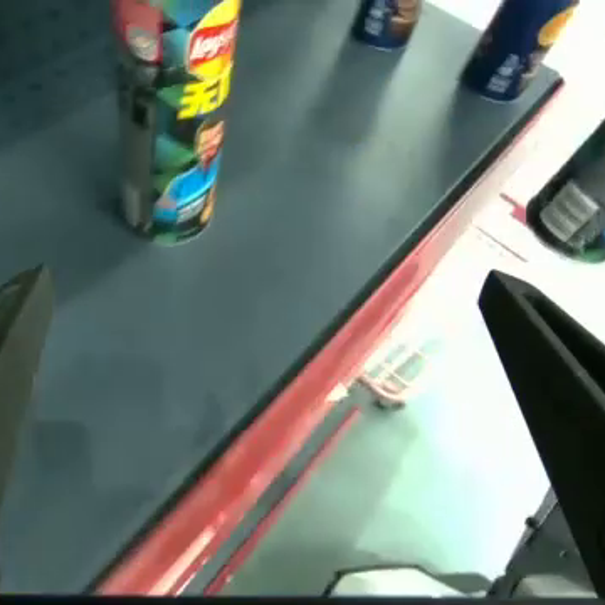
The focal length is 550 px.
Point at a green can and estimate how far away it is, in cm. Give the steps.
Location: (175, 125)
Opposite edges: (121, 121), (224, 121)
Span in the image = 224 - 121 = 103 px
Real span ≈ 5.9 cm
Distance = focal length × real span / span in the image = 550 × 5.9 / 103 = 31.5 cm
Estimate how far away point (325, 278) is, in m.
0.394
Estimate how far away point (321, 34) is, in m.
0.586
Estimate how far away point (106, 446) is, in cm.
31.6
